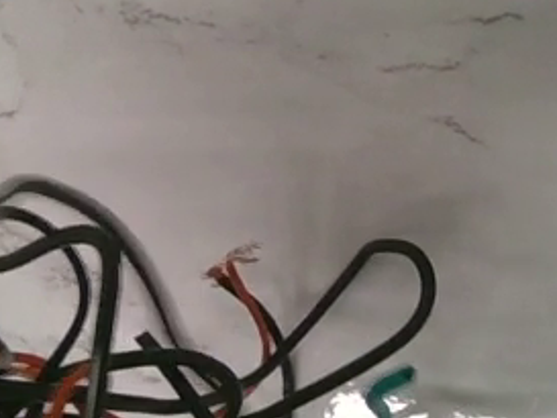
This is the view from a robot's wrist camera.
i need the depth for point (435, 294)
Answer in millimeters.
In camera coordinates, point (435, 294) has a depth of 163 millimeters.
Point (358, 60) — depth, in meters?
Relative to the camera, point (358, 60) sits at a depth of 0.162 meters.
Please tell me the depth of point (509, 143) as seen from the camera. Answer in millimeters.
Point (509, 143) appears at a camera distance of 148 millimeters.
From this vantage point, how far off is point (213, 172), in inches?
The camera sees point (213, 172) at a depth of 7.5 inches.
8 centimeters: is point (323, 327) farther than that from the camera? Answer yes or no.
Yes.
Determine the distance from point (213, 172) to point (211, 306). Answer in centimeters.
The 3D distance between point (213, 172) and point (211, 306) comes to 3.5 centimeters.
